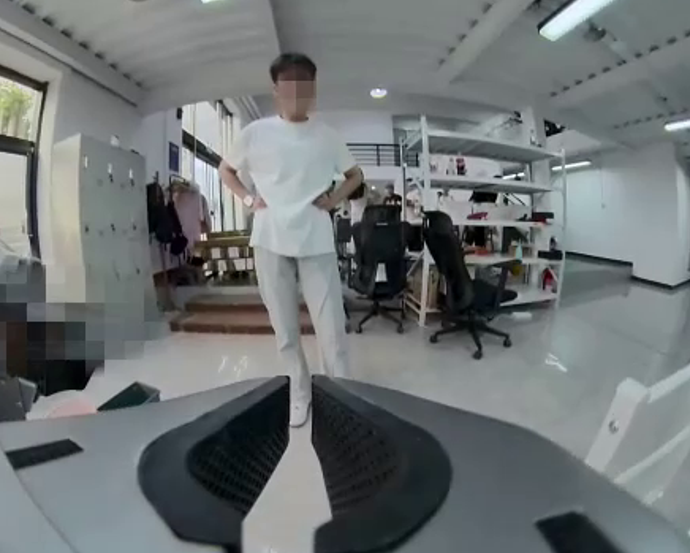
What's the z-distance of the spot at pixel (236, 80) from the camera? Use a full sentence.
From where the picture was taken, the spot at pixel (236, 80) is about 2.00 meters away.
From this vantage point, how far off is the spot at pixel (176, 260)? Use a full sentence.
The estimated depth of the spot at pixel (176, 260) from the camera is 3.01 meters.
Tell me the distance from the viewpoint to the spot at pixel (149, 194). Use a full sentence.
Relative to the camera, the spot at pixel (149, 194) sits at a depth of 2.03 meters.
From the camera, how far is the spot at pixel (223, 292)? Use a full sentence.
From the viewpoint of this photo, the spot at pixel (223, 292) is 2.62 meters away.
Please tell me the depth of the spot at pixel (333, 156) as seen from the camera. Use a full sentence.
The picture puts the spot at pixel (333, 156) at a depth of 1.01 meters.
How much distance separates the camera from the spot at pixel (399, 72)? Use a full sentence.
From where the picture was taken, the spot at pixel (399, 72) is about 2.27 meters away.
What's the depth to the spot at pixel (182, 236)? Use a full sentence.
The distance between the camera and the spot at pixel (182, 236) comes out to 2.84 meters.
From the spot at pixel (149, 194), how far is the spot at pixel (236, 80)? Reply in plain English.
Straight-line distance, the spot at pixel (149, 194) to the spot at pixel (236, 80): 1.66 meters.
